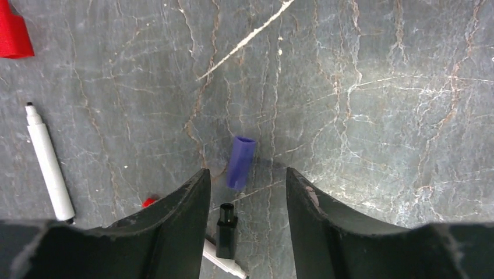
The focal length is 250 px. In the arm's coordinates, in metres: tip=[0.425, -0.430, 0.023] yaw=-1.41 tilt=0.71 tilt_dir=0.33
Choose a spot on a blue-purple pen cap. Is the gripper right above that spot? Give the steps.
Blue-purple pen cap: pixel (244, 145)
Where the gripper would land: (247, 171)
Offset right in the image ≈ -0.002 m
Offset up in the image ≈ 0.017 m
Image right, in the arm's axes = (cos(yaw), sin(yaw)) = (cos(-1.41), sin(-1.41)) = (0.160, -0.987)
Image up, in the arm's axes = (-sin(yaw), cos(yaw)) = (0.987, 0.160)
Move = offset right · image right + offset up · image up = -0.002 · (0.160, -0.987) + 0.017 · (0.987, 0.160) = (0.016, 0.005) m
Goal = tip + move = (0.425, -0.430) + (0.016, 0.005) = (0.441, -0.425) m
Length of the move = √(0.016² + 0.005²) = 0.017 m
Lined up (within 0.02 m)? 0.017 < 0.02, so yes
